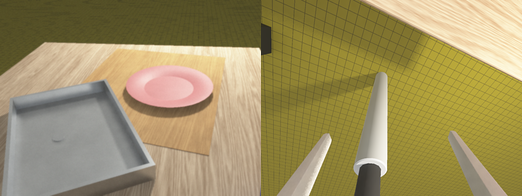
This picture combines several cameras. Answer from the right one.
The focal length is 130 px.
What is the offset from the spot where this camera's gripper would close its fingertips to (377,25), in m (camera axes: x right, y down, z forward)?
(-0.091, -0.485, 0.723)

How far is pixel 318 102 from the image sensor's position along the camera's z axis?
107.1 cm

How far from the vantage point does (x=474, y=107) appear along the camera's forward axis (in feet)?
3.733

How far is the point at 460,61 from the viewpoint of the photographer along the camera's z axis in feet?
3.076

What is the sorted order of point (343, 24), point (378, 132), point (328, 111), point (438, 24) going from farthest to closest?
point (328, 111), point (343, 24), point (378, 132), point (438, 24)

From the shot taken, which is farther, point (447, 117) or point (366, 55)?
point (447, 117)

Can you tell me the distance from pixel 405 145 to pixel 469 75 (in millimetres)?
882

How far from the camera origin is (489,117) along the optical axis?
119.0 centimetres

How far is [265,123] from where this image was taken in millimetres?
1162

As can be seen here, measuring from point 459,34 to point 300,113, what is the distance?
4.277ft

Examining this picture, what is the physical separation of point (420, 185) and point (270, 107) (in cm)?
189.2

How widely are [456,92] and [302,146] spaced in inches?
61.52

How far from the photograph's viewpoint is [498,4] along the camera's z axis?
19.3 centimetres

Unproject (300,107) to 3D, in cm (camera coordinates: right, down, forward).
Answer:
(-76.9, 8.5, 109.2)

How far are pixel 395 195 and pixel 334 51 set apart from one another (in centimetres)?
199.0

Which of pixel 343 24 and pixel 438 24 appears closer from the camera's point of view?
pixel 438 24

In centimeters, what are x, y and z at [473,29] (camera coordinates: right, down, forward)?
(13.3, -11.1, 20.8)

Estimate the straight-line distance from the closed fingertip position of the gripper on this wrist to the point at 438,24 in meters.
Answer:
0.196

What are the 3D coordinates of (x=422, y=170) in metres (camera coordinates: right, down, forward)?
(0.382, 0.875, 1.557)

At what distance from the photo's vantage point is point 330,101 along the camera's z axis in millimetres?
1071

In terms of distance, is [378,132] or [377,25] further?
[377,25]

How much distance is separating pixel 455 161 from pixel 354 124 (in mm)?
1227

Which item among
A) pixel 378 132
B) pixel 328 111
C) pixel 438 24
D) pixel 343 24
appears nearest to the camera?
pixel 438 24

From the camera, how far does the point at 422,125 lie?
47.90 inches

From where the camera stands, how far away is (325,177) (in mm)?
1573

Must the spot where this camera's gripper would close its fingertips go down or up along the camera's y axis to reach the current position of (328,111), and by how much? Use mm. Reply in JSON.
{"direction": "down", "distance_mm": 92}

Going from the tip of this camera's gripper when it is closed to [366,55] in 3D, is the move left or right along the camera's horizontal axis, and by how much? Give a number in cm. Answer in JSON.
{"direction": "left", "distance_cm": 17.7}
